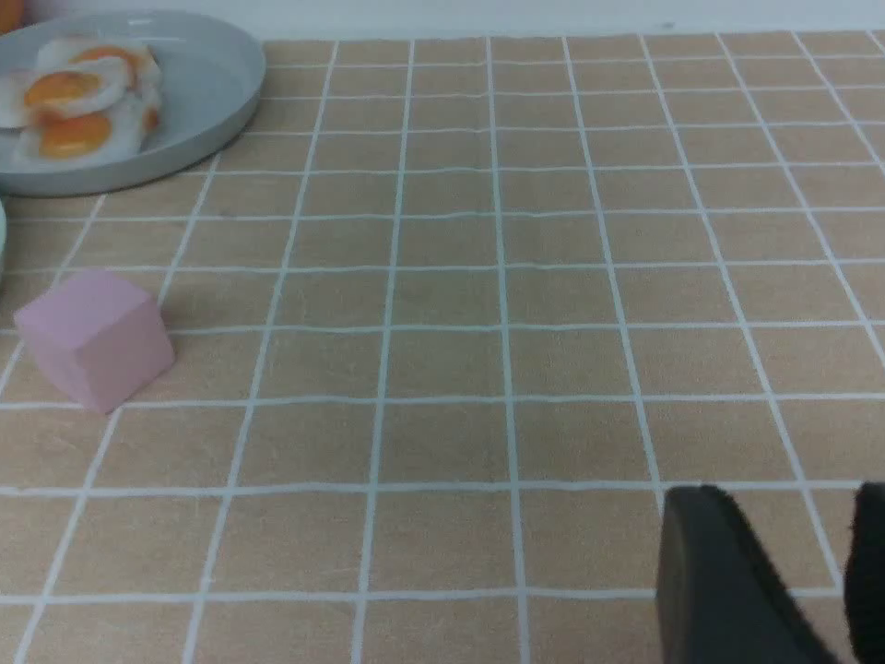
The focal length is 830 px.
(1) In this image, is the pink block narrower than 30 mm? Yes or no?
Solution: no
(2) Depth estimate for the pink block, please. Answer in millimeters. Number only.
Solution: 293
